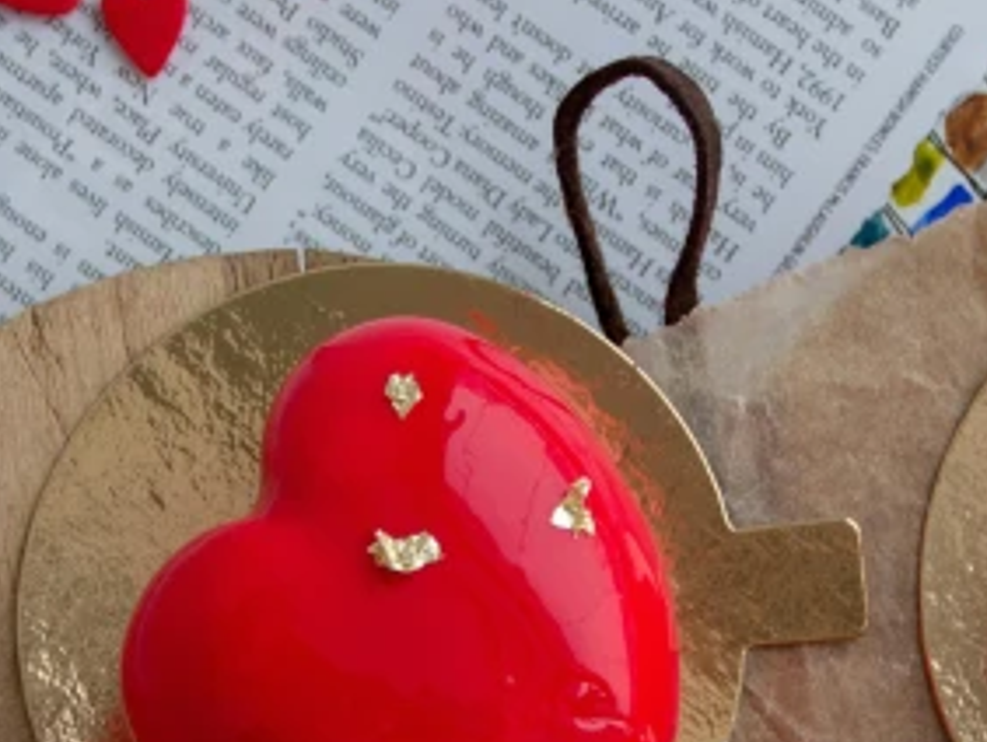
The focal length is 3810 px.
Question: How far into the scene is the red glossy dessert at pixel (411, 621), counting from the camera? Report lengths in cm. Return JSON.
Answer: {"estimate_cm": 42.7}

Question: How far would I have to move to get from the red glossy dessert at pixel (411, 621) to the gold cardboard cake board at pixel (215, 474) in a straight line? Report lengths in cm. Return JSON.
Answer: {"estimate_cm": 4.3}

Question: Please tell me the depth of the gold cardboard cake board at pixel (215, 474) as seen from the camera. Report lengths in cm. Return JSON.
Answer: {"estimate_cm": 45.7}

